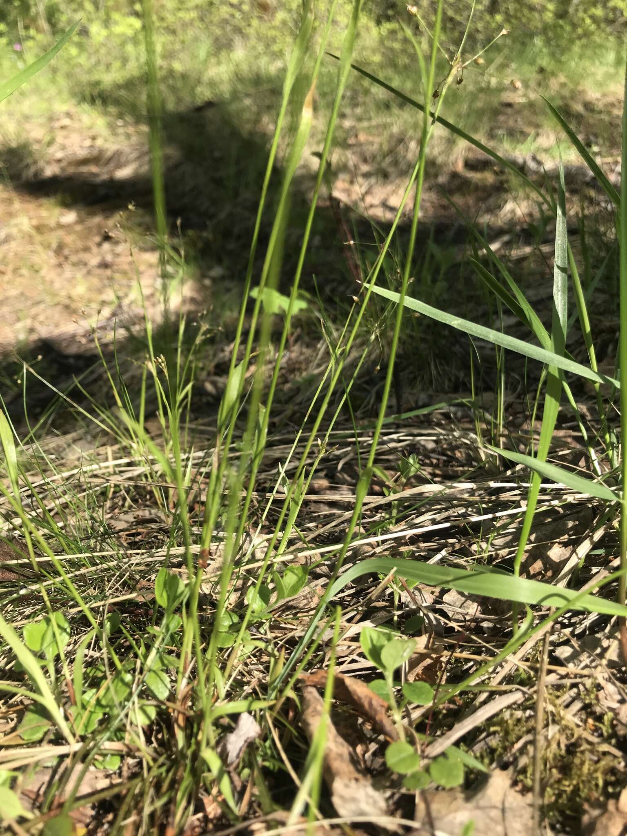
* **point-to-point distance the broad green grass blade at 552,373–the small green seedling at 413,695:** 11.0 cm
* **the green leaf with vein at 495,338 depth from viewpoint:** 24.3 cm
* **the broad green grass blade at 552,373 length estimate:** 15.5 cm
* **length of the green leaf with vein at 495,338:** 9.3 cm
* **depth reading for the small green seedling at 413,695:** 21.3 cm
